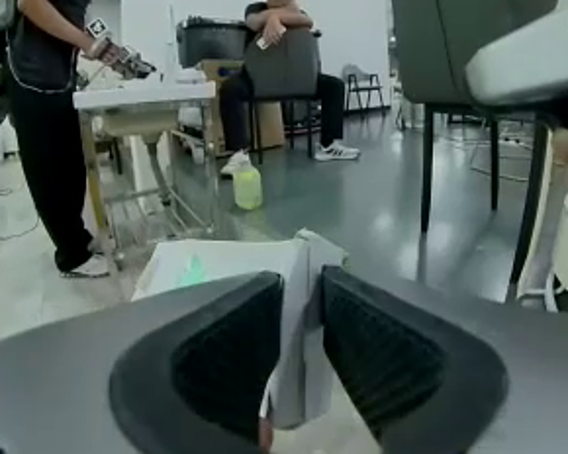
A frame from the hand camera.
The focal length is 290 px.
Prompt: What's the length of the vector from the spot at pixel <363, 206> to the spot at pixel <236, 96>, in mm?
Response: 913 millimeters.

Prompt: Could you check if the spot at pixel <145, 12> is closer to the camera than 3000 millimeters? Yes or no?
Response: Yes.

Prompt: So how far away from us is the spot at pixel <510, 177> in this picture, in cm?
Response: 122.3 centimeters.

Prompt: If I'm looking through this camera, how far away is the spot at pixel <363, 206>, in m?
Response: 1.136 meters.

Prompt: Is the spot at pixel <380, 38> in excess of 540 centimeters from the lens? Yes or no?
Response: No.

